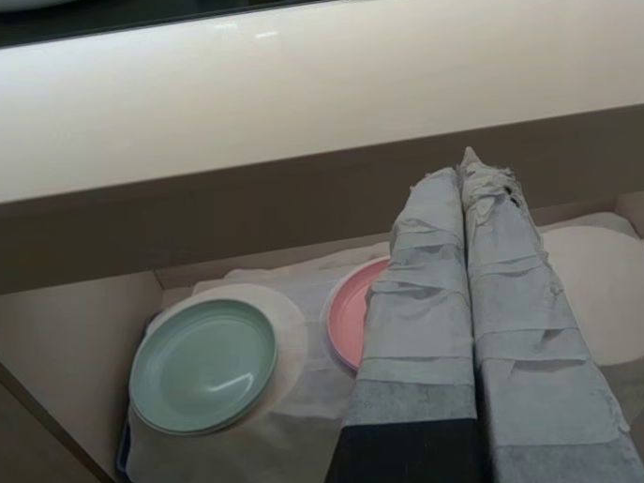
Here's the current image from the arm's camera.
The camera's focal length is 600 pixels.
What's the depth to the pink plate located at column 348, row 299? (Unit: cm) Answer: about 84.3cm
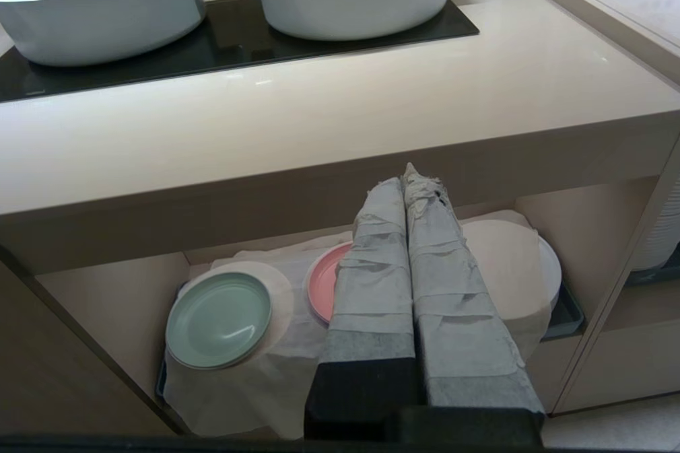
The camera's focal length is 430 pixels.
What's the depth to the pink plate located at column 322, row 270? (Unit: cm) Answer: about 84.7cm
